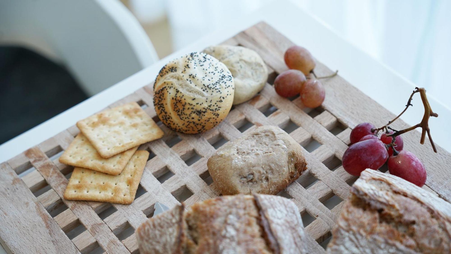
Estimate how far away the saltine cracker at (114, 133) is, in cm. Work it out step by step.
Opposite edges: (76, 123), (163, 135)
Real span ≈ 8.3 cm
Span in the image = √((163 - 76)² + (135 - 123)²) = 88 px
Focal length ≈ 1010 px
Distance from the camera = focal length · real span / span in the image = 1010 · 8.3 / 88 = 95.3 cm
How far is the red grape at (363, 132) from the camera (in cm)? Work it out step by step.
Opposite edges: (349, 138), (374, 126)
Real span ≈ 2.5 cm
Span in the image = √((374 - 349)² + (138 - 126)²) = 28 px
Distance from the camera = focal length · real span / span in the image = 1010 · 2.5 / 28 = 90.2 cm
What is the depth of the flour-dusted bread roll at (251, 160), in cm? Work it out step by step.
Opposite edges: (207, 162), (307, 162)
Real span ≈ 8.9 cm
Span in the image = 307 - 207 = 100 px
Distance from the camera = focal length · real span / span in the image = 1010 · 8.9 / 100 = 89.9 cm
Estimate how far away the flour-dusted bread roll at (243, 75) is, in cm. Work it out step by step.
Opposite edges: (218, 45), (249, 100)
Real span ≈ 6.1 cm
Span in the image = √((249 - 218)² + (100 - 45)²) = 63 px
Distance from the camera = focal length · real span / span in the image = 1010 · 6.1 / 63 = 97.8 cm
